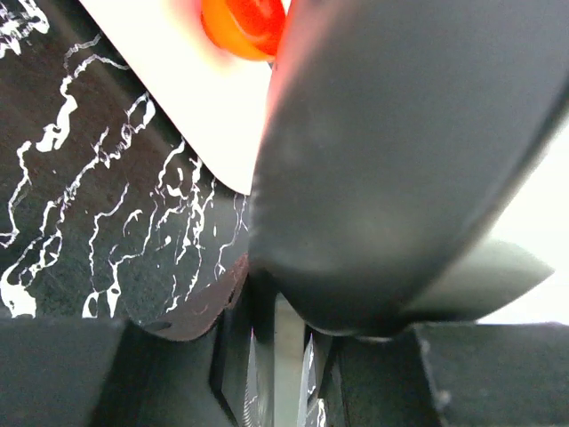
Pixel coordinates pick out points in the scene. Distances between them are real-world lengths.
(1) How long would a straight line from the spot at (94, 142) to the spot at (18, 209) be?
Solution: 78mm
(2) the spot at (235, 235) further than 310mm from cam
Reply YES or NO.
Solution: YES
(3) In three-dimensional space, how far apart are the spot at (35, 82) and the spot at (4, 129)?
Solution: 44mm
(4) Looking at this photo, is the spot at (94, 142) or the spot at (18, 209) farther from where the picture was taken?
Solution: the spot at (94, 142)
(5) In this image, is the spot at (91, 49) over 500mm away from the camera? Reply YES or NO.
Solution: NO
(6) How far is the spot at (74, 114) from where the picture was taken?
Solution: 268mm
